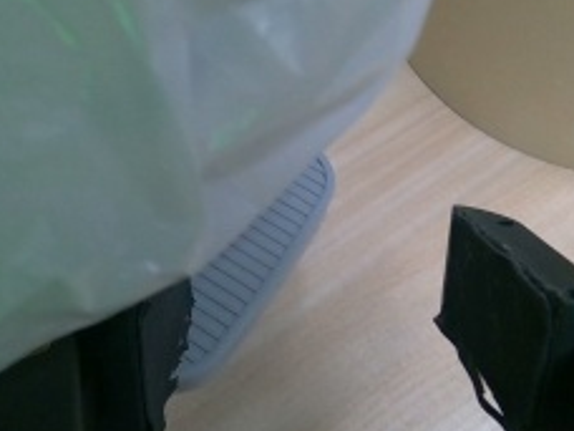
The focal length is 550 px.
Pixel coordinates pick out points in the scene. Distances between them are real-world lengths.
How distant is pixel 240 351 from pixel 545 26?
0.400ft

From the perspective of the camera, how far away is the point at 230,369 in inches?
5.19

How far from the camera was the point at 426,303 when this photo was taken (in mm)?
152

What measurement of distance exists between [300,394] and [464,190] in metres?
0.087

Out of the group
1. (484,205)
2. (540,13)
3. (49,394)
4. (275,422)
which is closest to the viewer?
(49,394)

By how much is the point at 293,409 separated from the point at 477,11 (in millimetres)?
125

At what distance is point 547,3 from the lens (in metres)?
0.150

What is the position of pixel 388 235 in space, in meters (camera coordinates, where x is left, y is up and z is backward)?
(-0.030, -0.006, -0.162)

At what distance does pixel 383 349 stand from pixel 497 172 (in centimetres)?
7.8

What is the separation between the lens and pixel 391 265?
0.513 feet

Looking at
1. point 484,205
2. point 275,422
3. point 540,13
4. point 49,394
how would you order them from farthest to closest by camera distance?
point 484,205 → point 540,13 → point 275,422 → point 49,394

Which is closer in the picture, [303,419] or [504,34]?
[303,419]

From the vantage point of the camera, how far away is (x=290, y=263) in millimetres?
147

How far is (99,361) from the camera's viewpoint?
7.0 centimetres

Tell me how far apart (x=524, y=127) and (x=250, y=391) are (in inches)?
4.87

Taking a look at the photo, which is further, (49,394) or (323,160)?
(323,160)

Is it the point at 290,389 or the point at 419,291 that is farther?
the point at 419,291

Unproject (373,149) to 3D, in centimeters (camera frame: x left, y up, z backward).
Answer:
(-2.8, 2.1, -17.8)

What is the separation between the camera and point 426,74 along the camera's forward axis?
19.5 centimetres

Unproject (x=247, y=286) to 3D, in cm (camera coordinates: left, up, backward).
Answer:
(1.0, -1.8, -13.8)

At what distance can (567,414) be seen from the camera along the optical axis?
0.232 ft

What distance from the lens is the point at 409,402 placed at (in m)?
0.136
